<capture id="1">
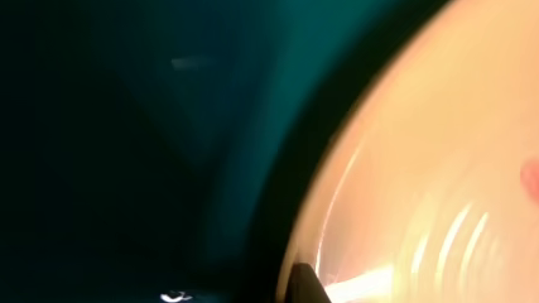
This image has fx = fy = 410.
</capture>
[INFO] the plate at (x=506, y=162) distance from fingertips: 6 centimeters
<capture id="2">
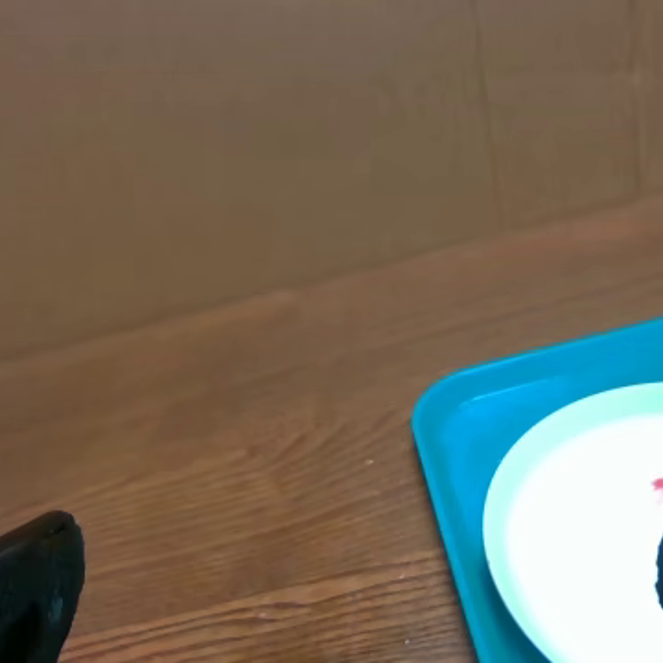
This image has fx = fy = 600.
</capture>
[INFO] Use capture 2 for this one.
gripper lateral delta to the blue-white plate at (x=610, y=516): 11 centimeters right
